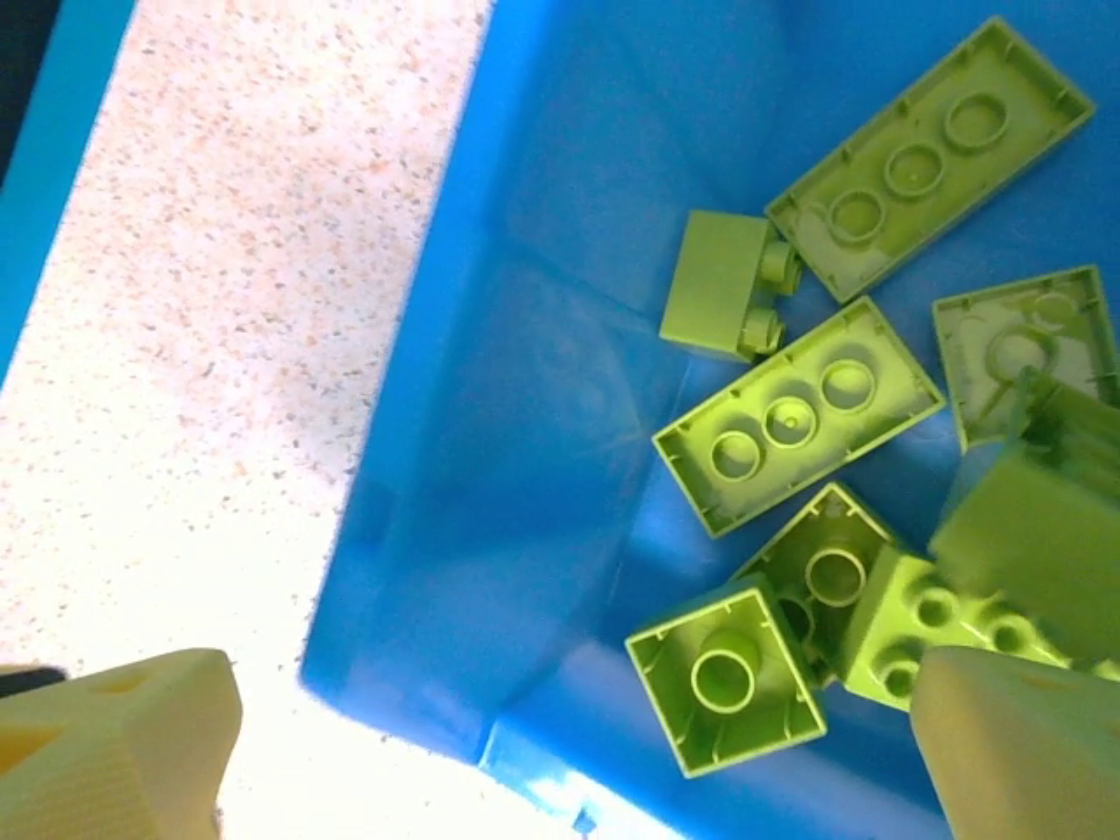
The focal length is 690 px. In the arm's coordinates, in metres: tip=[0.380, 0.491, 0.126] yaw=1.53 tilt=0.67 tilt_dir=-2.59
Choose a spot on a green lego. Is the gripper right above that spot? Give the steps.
Green lego: pixel (993, 105)
Where the gripper would land: (686, 606)
Gap right in the picture ≈ 0.067 m
Gap up in the picture ≈ 0.112 m
Picture right, in the arm's axes = (cos(yaw), sin(yaw)) = (cos(1.53), sin(1.53)) = (0.041, 0.999)
Picture up, in the arm's axes = (-sin(yaw), cos(yaw)) = (-0.999, 0.041)
Move = gap right * picture right + gap up * picture up = 0.067 * (0.041, 0.999) + 0.112 * (-0.999, 0.041) = (-0.109, 0.072) m
Goal = tip + move = (0.380, 0.491) + (-0.109, 0.072) = (0.271, 0.563) m
Length of the move = sqrt((-0.109)^2 + 0.072^2) = 0.131 m
Lined up (within 0.02 m)? 0.131 >= 0.02, so no
